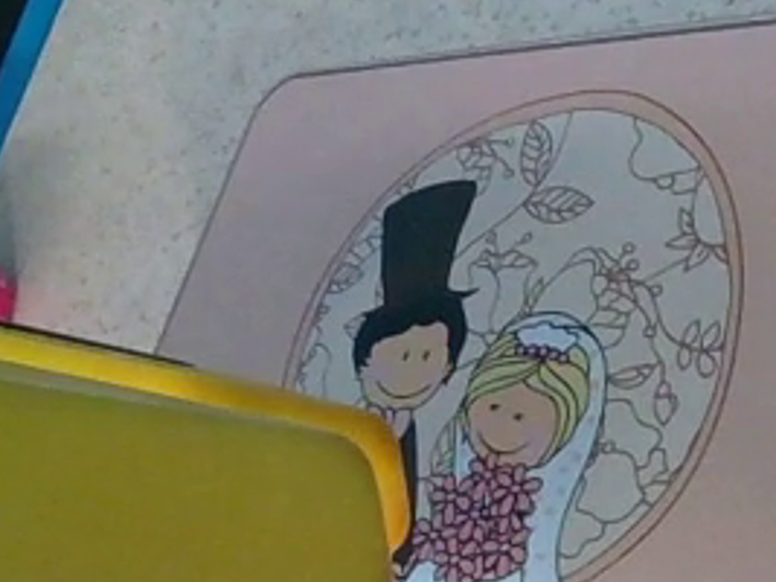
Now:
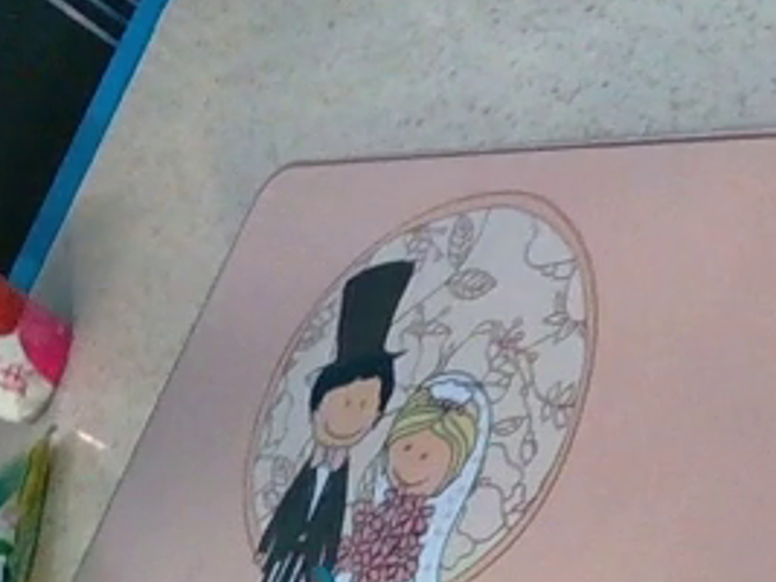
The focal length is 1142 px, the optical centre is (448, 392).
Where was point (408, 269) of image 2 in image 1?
[468, 190]
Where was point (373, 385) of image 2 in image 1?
[437, 333]
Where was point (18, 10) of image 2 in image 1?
out of view
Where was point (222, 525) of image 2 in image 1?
hidden
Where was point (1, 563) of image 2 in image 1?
out of view
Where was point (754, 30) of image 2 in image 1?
out of view
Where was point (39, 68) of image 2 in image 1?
out of view
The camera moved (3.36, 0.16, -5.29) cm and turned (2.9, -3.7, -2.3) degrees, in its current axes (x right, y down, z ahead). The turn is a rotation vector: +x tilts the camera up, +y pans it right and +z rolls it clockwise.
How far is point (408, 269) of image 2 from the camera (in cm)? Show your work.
Same point in image 1: (468, 190)
Lens distortion: small
Corrected for the turn = (468, 190) rotated by (-2.9, 3.7, 2.3) degrees = (548, 251)
Disparity in x = 548 - 408 = 140 px
Pixels from centre = 548 - 448 = 100 px
Depth = (focal length * move right - pixels from centre * move ahead) / disparity = (1142 * 3.36 - 100 * (-5.29)) / 140 = (3837.12 - (-529)) / 140 = 4366.12 / 140 = 31.2 cm
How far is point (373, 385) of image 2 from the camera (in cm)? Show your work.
Same point in image 1: (437, 333)
Lens distortion: small
Corrected for the turn = (437, 333) rotated by (-2.9, 3.7, 2.3) degrees = (512, 392)
Disparity in x = 512 - 373 = 139 px
Pixels from centre = 512 - 448 = 64 px
Depth = (focal length * move right - pixels from centre * move ahead) / disparity = (1142 * 3.36 - 64 * (-5.29)) / 139 = (3837.12 - (-338.56)) / 139 = 4175.68 / 139 = 30.0 cm
